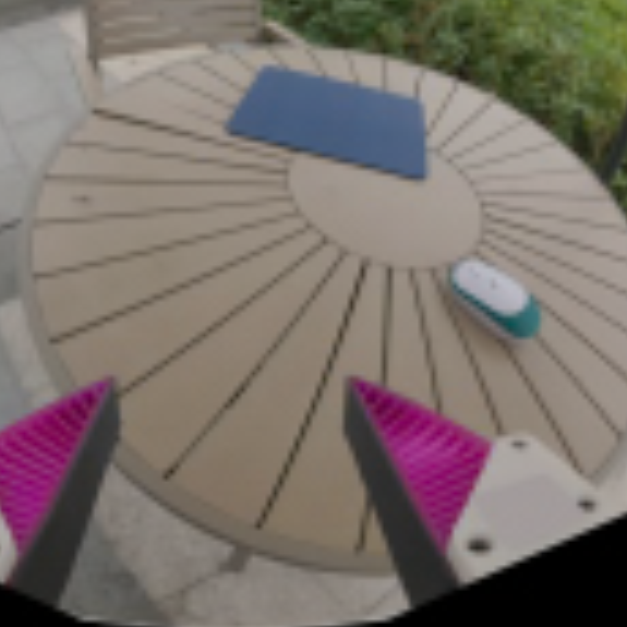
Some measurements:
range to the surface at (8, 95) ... 169.9 cm
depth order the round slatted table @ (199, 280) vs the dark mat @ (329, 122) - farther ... the dark mat
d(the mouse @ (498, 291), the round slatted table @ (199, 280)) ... 27.5 cm
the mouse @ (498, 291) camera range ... 42.6 cm
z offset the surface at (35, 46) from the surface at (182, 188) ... 153.1 cm
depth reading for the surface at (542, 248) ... 52.2 cm
